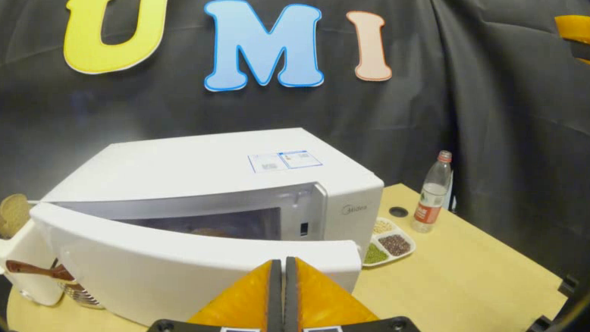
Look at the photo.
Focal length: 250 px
what's the real distance the plastic bottle seen at [434, 195] to pixel [265, 98]
A. 53.5 centimeters
B. 36.4 centimeters
A

Tell me the distance between the camera and the white microwave seen at [222, 179].
A. 27.3 centimeters
B. 3.0 centimeters
C. 6.3 centimeters
D. 13.1 centimeters
A

What is the true 3D distance from the white microwave seen at [222, 179] to pixel [174, 238]?
A. 12.9 centimeters
B. 60.3 centimeters
C. 27.9 centimeters
D. 130.4 centimeters
A

Depth of the plastic bottle seen at [434, 195] from the viewer?
A. 50.3 centimeters
B. 104.5 centimeters
A

ok so pixel [265, 98] and pixel [245, 157], which one is further away from the camera in this shot
A. pixel [265, 98]
B. pixel [245, 157]
A

